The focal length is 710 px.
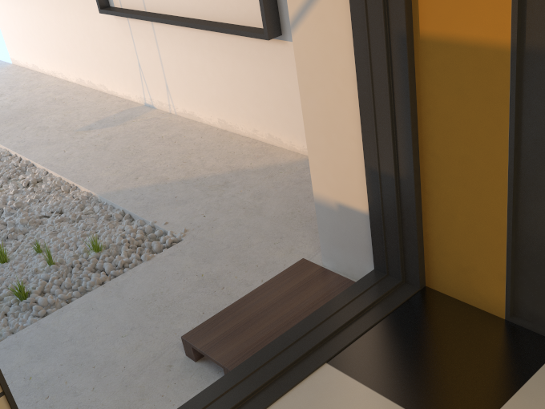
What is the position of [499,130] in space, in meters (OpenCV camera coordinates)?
(0.73, -0.24, 2.28)

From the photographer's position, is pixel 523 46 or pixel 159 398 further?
pixel 159 398

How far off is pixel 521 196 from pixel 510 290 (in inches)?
15.1

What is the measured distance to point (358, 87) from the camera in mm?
2626

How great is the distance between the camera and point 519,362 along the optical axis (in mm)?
2402

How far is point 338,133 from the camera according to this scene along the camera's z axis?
2.87 meters

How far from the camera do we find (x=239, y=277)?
3357 millimetres

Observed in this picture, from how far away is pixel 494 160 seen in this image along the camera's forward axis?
7.70ft

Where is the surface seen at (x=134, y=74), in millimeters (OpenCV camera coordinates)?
(-1100, -1028, 5683)

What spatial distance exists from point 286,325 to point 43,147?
3.13 metres

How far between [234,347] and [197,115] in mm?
2786

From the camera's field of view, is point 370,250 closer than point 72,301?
Yes

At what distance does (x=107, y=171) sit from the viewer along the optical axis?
4.71 m

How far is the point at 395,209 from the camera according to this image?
2732mm

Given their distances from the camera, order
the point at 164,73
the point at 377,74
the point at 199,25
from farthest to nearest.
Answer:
the point at 164,73 → the point at 199,25 → the point at 377,74

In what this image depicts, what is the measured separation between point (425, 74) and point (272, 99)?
213 cm

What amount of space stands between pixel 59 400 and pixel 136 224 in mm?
1441

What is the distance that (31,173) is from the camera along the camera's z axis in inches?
197

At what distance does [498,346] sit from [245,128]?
2.74 meters

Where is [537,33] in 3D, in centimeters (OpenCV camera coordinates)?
(77, -50, 207)

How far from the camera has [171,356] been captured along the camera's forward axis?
2920 millimetres

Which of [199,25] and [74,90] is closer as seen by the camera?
[199,25]

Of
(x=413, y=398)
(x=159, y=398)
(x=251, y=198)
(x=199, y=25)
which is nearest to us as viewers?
(x=413, y=398)
